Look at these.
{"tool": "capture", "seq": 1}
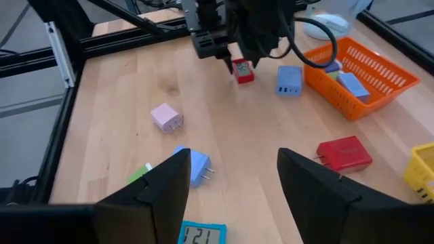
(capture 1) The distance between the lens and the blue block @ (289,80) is 16.3 inches.
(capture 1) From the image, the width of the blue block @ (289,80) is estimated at 1.9 inches.
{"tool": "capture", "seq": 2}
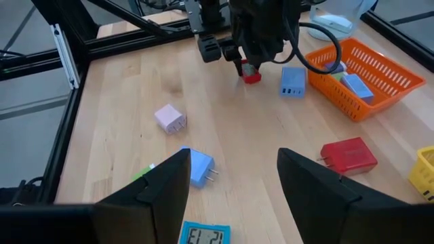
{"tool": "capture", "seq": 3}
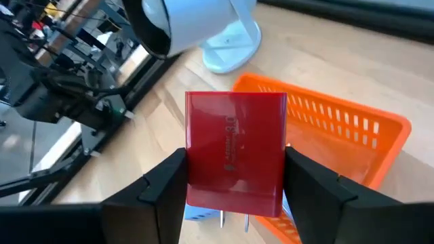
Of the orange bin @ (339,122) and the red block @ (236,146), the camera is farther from the orange bin.
